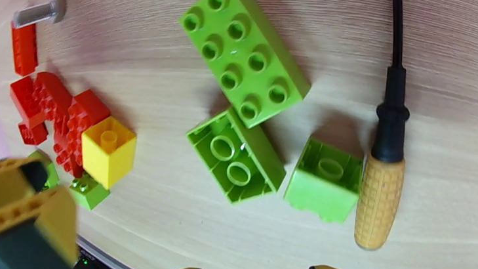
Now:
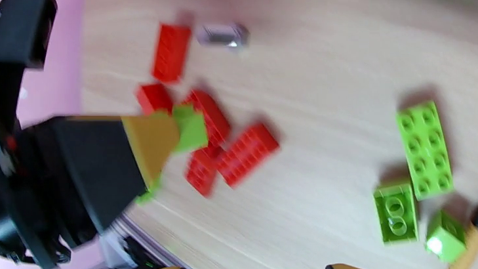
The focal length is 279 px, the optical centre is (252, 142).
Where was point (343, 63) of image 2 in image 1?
out of view
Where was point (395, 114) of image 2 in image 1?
hidden
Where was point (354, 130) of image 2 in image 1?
[161, 60]
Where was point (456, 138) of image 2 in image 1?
[297, 22]
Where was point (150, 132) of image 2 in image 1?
out of view
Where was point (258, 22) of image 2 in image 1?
out of view
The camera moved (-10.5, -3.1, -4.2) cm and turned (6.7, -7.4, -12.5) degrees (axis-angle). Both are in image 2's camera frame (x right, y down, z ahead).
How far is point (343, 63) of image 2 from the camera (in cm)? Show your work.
Same point in image 1: out of view, so can't triangulate
Depth: about 19.9 cm
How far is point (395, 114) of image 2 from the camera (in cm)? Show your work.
Same point in image 1: hidden, so can't triangulate
Depth: about 18.6 cm
